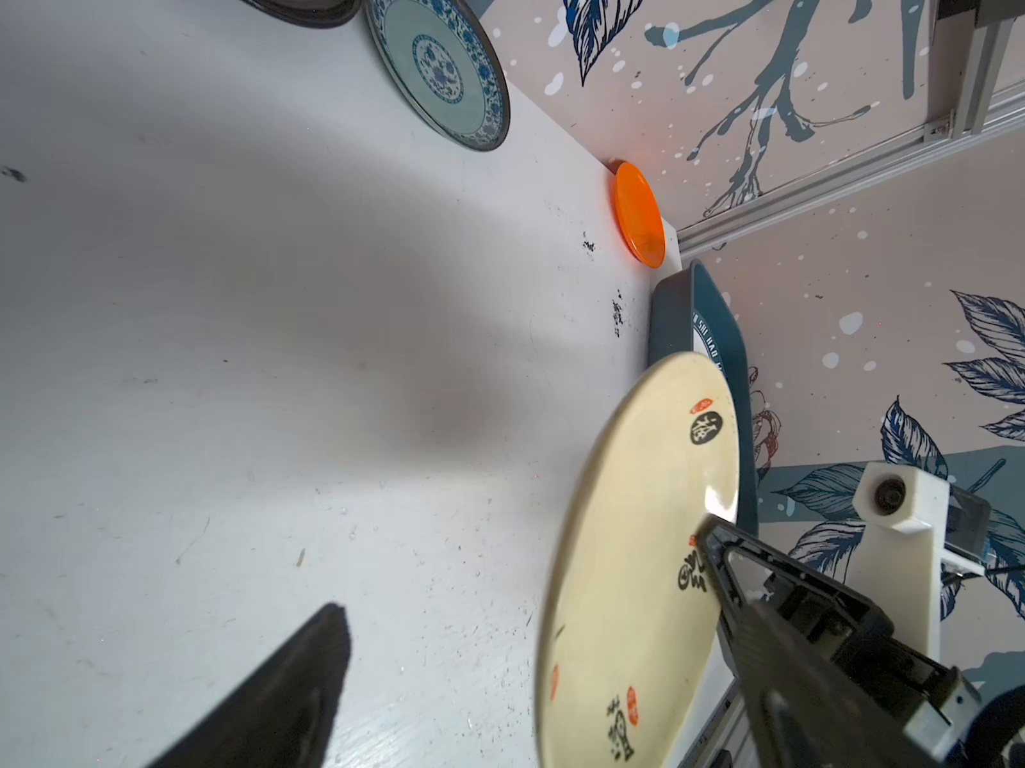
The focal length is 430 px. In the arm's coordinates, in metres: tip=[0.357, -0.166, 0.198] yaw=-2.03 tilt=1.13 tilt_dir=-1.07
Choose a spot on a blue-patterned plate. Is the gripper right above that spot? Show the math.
Blue-patterned plate: at (434, 46)
Spot straight below the gripper: (233, 590)
Offset right in the image: about 0.059 m
Offset up in the image: about 0.401 m
Image right, in the arm's axes = (cos(yaw), sin(yaw)) = (cos(-2.03), sin(-2.03)) = (-0.443, -0.896)
Image up, in the arm's axes = (-sin(yaw), cos(yaw)) = (0.896, -0.443)
Move = offset right * image right + offset up * image up = 0.059 * (-0.443, -0.896) + 0.401 * (0.896, -0.443) = (0.333, -0.231) m
New position = tip + move = (0.357, -0.166) + (0.333, -0.231) = (0.690, -0.397) m
Distance to move = sqrt(0.333^2 + (-0.231)^2) = 0.405 m
Lined up (within 0.02 m)? 0.405 >= 0.02, so no
